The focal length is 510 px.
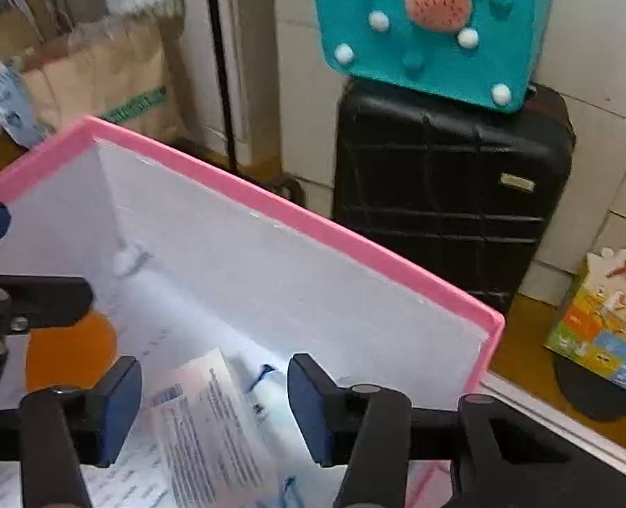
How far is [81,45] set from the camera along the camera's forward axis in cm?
96.3

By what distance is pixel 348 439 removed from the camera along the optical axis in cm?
9.8

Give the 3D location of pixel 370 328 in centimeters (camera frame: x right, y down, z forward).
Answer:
(2.4, 2.9, 20.6)

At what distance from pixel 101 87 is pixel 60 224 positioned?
0.883m

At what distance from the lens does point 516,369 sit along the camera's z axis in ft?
3.449

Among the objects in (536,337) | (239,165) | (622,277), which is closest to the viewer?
(622,277)

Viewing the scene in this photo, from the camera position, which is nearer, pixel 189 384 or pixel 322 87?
pixel 189 384

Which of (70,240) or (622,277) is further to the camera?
(622,277)

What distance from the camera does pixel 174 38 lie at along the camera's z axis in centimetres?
117.9

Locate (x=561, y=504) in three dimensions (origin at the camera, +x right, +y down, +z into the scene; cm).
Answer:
(3.5, 3.2, 5.8)

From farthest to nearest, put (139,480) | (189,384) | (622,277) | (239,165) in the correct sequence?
(239,165), (622,277), (189,384), (139,480)

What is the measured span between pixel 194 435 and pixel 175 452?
0.012 m

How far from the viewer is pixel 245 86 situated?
4.008ft

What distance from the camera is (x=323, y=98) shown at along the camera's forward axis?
1000 millimetres

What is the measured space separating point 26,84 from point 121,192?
897 millimetres

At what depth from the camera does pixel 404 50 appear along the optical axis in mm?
658

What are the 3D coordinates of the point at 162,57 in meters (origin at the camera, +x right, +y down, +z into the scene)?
(-0.330, -0.452, 1.083)

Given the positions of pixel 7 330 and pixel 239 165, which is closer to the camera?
pixel 7 330

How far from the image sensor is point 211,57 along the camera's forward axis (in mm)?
1193

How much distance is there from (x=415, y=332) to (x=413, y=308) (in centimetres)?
1.3

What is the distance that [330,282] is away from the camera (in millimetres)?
205

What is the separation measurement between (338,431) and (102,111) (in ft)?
3.531

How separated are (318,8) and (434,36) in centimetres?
16.5
